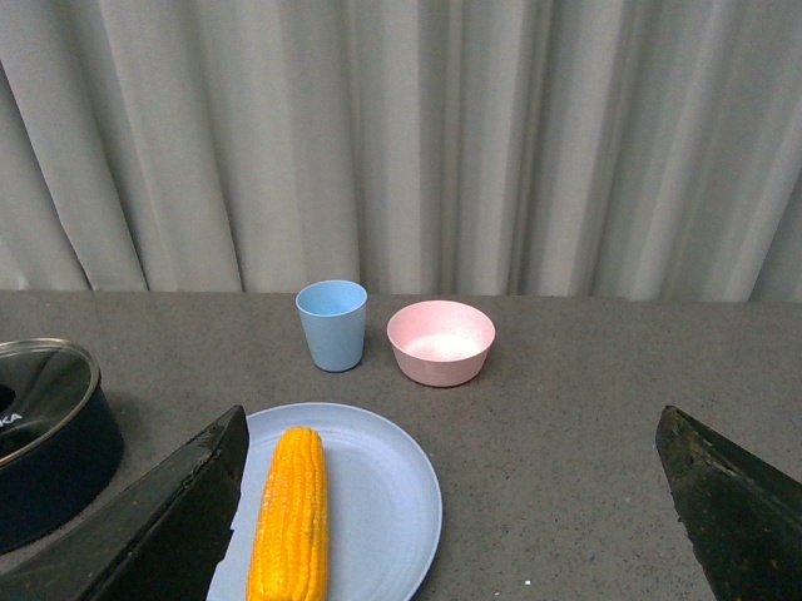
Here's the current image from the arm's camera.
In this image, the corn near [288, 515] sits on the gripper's left.
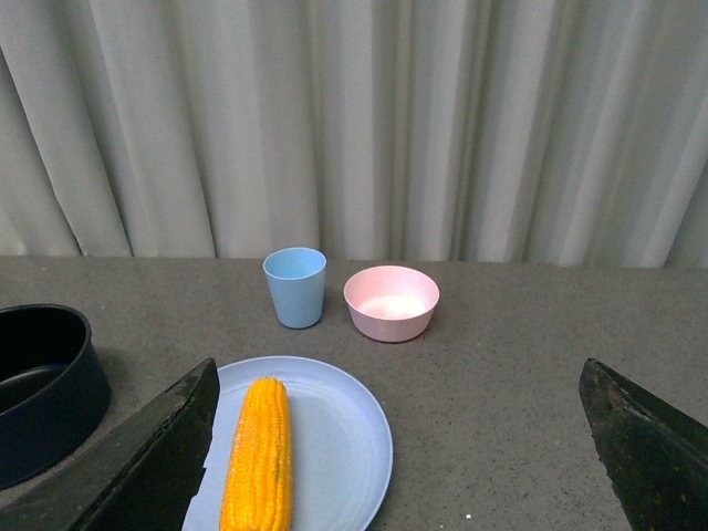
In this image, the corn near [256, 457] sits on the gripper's left.
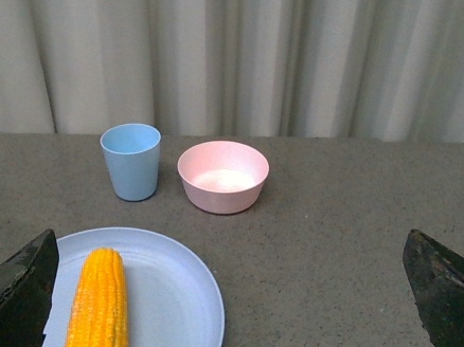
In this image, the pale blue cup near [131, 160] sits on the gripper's left.
